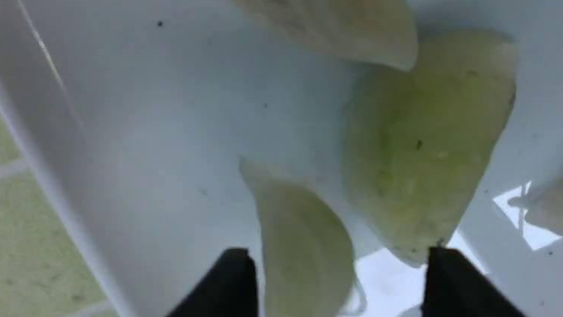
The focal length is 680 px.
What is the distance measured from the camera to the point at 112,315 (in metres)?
0.173

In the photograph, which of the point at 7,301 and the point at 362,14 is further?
the point at 7,301

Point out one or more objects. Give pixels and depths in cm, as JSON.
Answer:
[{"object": "ninth dumpling", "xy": [305, 257], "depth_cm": 16.2}]

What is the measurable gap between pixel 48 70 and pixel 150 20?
0.023 meters

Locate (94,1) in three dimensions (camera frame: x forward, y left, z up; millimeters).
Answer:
(139, 38, 32)

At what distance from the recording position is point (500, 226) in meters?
0.163

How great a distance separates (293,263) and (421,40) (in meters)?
0.060

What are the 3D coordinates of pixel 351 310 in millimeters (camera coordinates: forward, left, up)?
(171, -18, -38)

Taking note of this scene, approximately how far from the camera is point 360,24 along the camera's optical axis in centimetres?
11.8

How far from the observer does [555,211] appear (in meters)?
0.164

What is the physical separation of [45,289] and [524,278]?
11.7 cm

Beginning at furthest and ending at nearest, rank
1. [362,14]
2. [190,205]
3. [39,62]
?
[190,205]
[39,62]
[362,14]

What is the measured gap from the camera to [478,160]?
0.137 meters

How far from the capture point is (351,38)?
0.387 ft

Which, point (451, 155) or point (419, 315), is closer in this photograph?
point (451, 155)

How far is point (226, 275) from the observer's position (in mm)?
104

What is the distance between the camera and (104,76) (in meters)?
0.144

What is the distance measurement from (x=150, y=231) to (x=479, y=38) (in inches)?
3.35
